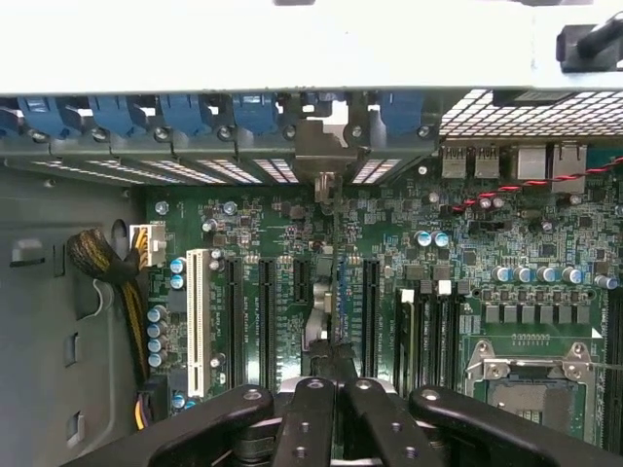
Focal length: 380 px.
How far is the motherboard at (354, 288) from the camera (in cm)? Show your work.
Physical size ≈ 27.9 cm
Edges: (150, 274), (613, 308)
Size in pixels = √((613 - 150)² + (308 - 274)²) = 464 px
Distance from the camera = focal length × physical size / size in pixels = 380 × 27.9 / 464 = 22.8 cm
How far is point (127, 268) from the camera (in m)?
0.182
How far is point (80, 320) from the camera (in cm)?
18.5
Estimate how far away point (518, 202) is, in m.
0.224
